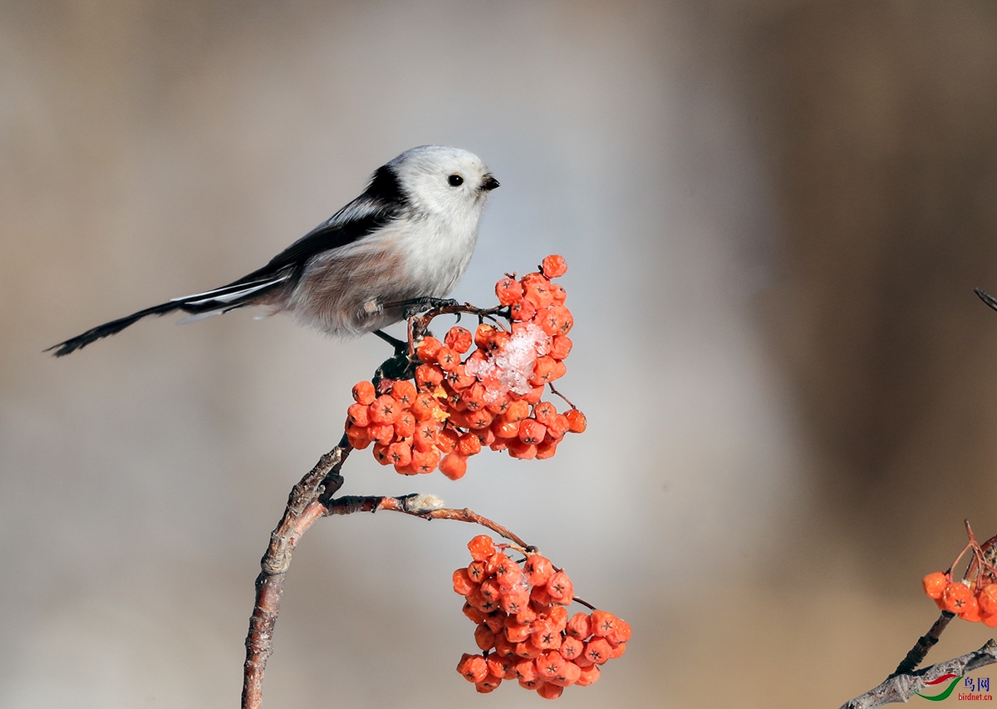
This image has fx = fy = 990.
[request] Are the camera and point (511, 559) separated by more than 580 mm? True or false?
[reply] false
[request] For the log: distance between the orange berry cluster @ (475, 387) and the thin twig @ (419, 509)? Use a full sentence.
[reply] The direct distance between the orange berry cluster @ (475, 387) and the thin twig @ (419, 509) works out to 46 mm.
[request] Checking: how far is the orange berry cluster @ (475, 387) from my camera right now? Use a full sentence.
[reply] The orange berry cluster @ (475, 387) has a depth from the camera of 286 mm.
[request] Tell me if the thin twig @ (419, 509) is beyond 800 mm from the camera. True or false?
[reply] false
